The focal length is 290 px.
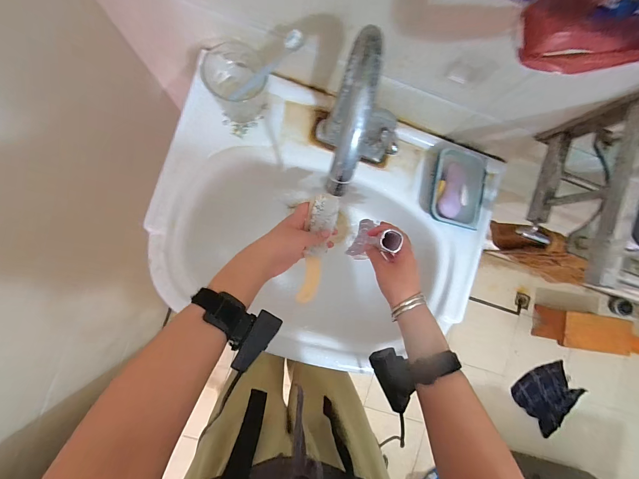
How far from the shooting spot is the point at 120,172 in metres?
0.70

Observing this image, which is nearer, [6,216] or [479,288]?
[6,216]

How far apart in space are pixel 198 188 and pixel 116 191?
13.25 inches

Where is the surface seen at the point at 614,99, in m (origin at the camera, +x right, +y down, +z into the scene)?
(0.357, -0.170, 0.354)

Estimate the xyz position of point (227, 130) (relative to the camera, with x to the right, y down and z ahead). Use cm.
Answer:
(-16.0, -18.9, 50.6)

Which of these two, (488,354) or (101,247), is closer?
(101,247)

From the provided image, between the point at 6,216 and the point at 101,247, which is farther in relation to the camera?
the point at 101,247

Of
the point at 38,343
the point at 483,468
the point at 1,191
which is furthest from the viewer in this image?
the point at 38,343

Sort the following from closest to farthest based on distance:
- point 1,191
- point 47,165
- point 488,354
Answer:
point 1,191
point 47,165
point 488,354

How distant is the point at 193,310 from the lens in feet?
1.02

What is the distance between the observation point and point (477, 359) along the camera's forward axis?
1744 mm

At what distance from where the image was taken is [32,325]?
57.9cm

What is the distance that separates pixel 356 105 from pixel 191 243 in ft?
1.25

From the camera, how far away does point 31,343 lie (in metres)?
0.59

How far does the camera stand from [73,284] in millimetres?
645

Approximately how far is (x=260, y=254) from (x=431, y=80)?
33.7 centimetres

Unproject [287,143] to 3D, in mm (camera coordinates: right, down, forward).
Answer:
(-56, -166, 509)

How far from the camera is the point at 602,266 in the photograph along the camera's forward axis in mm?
308

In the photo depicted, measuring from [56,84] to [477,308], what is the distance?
6.617 ft

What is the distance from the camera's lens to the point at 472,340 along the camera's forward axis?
1767 millimetres

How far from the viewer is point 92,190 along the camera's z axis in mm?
637

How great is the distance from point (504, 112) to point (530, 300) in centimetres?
160.6

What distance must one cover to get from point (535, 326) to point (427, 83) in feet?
5.89
